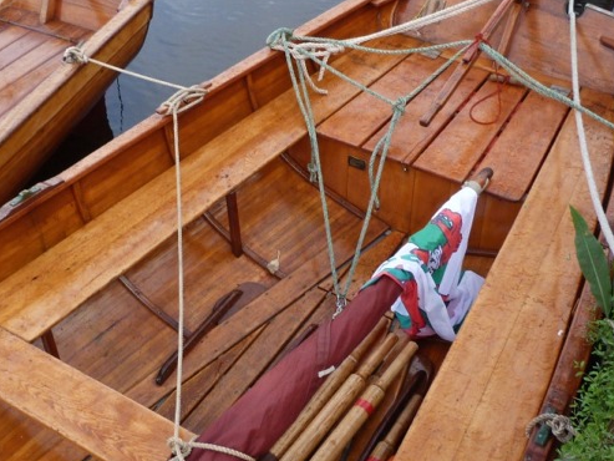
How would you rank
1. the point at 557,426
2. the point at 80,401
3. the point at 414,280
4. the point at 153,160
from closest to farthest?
the point at 557,426, the point at 80,401, the point at 414,280, the point at 153,160

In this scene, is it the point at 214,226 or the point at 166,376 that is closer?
the point at 166,376

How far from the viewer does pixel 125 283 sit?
4.24 meters

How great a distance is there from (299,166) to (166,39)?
18.9 feet

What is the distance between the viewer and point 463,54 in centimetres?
493

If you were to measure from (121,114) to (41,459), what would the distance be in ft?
19.6

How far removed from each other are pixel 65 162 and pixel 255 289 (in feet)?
13.4

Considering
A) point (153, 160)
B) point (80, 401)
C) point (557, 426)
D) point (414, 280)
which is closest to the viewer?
point (557, 426)

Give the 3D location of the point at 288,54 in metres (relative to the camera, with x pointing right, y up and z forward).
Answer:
(-0.12, 1.06, 4.69)

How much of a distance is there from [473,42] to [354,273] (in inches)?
64.7

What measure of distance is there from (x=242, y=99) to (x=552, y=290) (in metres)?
2.30

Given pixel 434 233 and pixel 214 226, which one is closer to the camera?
pixel 434 233

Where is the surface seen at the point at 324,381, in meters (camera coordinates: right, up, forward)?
(0.07, -0.64, 3.21)

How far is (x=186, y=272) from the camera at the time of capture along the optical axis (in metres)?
4.40

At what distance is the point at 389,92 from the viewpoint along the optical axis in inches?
202

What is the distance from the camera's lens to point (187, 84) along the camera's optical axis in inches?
359

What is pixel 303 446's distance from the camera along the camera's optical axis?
2.97 meters

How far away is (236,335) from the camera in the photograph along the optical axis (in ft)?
13.3

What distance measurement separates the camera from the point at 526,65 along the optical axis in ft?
17.4

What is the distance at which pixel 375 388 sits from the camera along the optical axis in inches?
128

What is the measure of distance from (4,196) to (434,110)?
314cm

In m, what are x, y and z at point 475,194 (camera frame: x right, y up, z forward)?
(0.86, 0.18, 4.01)

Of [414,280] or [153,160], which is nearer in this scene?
[414,280]
